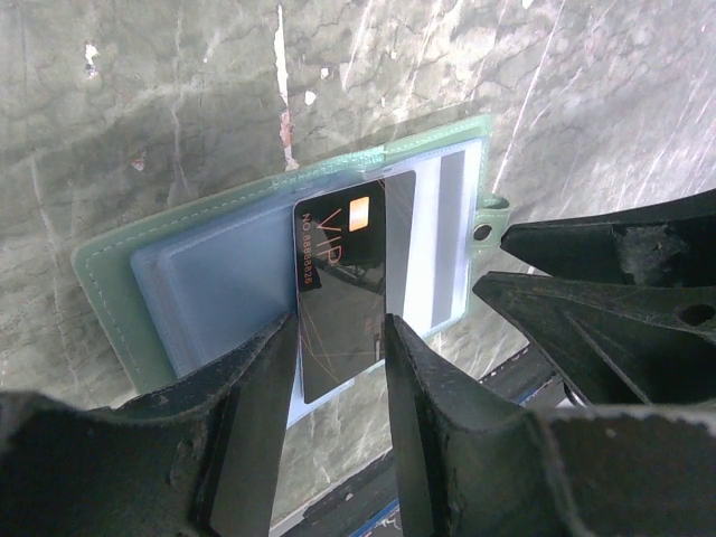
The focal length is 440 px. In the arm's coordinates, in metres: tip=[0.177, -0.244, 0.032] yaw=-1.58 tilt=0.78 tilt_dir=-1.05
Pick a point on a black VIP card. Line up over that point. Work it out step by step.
Black VIP card: pixel (339, 226)
Where the gripper would land: (333, 307)
Error right in the picture ~ 0.004 m
Error up in the picture ~ 0.031 m
Picture right, in the arm's axes = (cos(yaw), sin(yaw)) = (cos(-1.58), sin(-1.58)) = (-0.009, -1.000)
Picture up, in the arm's axes = (-sin(yaw), cos(yaw)) = (1.000, -0.009)
Move = error right * picture right + error up * picture up = 0.004 * (-0.009, -1.000) + 0.031 * (1.000, -0.009) = (0.031, -0.004) m
Goal = tip + move = (0.177, -0.244) + (0.031, -0.004) = (0.208, -0.248) m
Distance to move = sqrt(0.031**2 + (-0.004)**2) = 0.031 m
Lined up before the move (within 0.02 m)? 0.031 >= 0.02, so no
